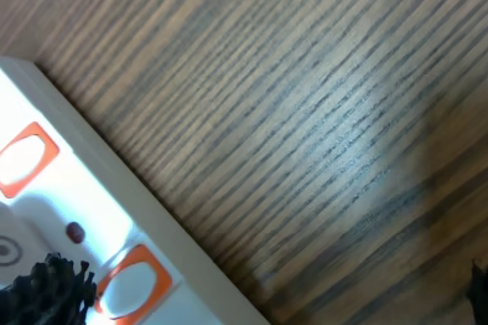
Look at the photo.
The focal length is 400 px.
1. What's the distance from the claw tips to the grey power symbol?
Options: 133 mm | 70 mm | 37 mm
70 mm
